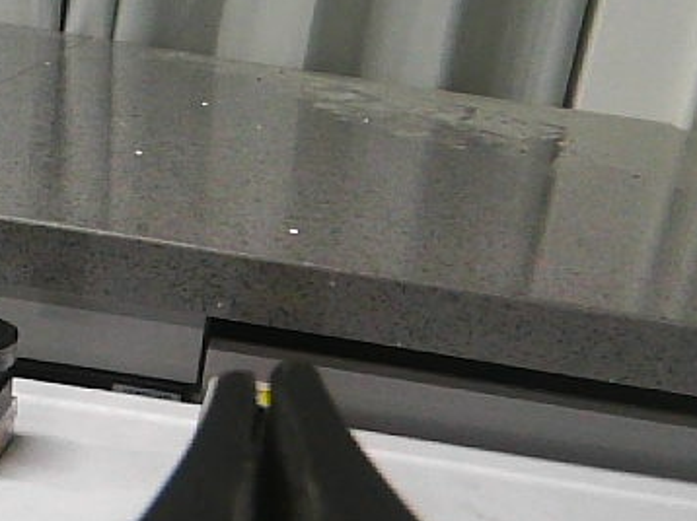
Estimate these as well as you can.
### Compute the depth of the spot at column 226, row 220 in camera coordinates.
The depth is 21.9in.

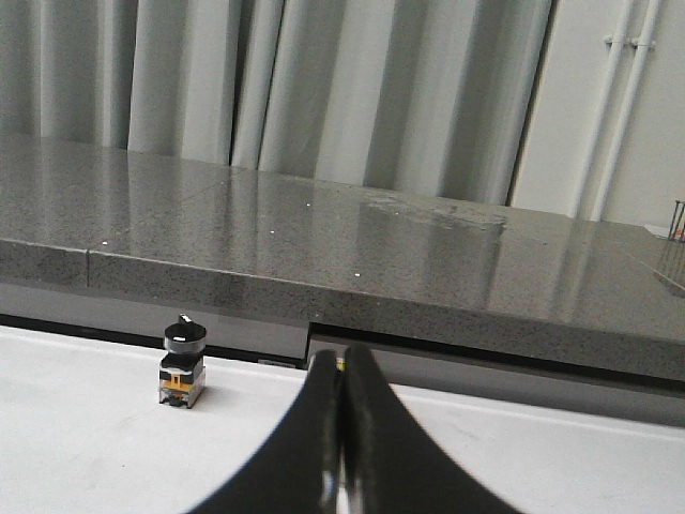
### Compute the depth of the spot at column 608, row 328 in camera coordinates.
The depth is 20.1in.

